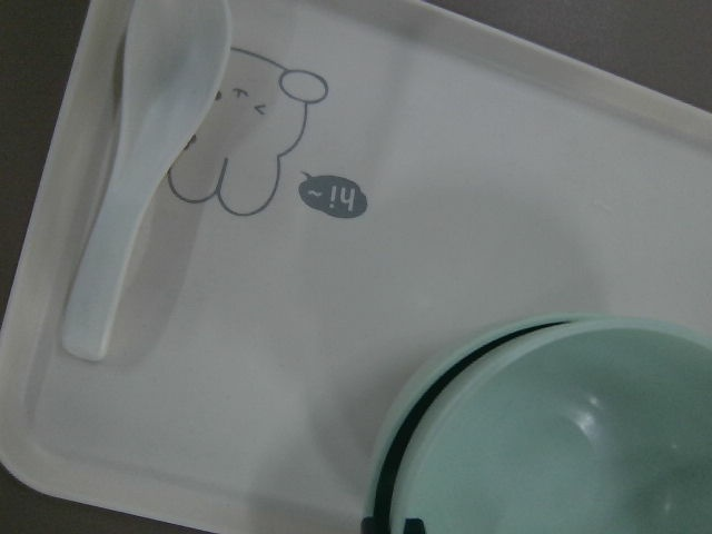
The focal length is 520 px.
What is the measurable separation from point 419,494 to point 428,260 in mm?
91

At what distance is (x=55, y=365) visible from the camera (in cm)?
20.2

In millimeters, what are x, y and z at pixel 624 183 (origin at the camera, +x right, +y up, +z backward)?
(117, 38, -226)

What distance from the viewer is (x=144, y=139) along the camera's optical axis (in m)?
0.19

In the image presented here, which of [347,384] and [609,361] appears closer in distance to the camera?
[609,361]

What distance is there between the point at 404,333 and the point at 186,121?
4.70 inches

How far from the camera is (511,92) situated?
0.22 m

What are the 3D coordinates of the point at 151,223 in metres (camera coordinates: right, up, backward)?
(-0.080, 0.018, -0.202)

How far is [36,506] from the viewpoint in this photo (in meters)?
0.21

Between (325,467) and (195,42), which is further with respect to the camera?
(325,467)

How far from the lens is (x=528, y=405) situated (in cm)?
19.8

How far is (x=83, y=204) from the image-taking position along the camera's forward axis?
198mm

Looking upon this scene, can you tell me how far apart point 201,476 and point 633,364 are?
17.4 centimetres

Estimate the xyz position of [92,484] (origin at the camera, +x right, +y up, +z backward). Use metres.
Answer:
(-0.104, -0.085, -0.204)

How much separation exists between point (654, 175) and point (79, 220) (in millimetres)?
240

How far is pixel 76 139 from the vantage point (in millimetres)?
193

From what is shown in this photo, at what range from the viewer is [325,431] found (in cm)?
21.8

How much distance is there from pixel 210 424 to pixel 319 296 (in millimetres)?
69

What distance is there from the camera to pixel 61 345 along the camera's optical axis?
7.92 inches

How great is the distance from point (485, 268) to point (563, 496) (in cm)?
9.5

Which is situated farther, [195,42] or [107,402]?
[107,402]
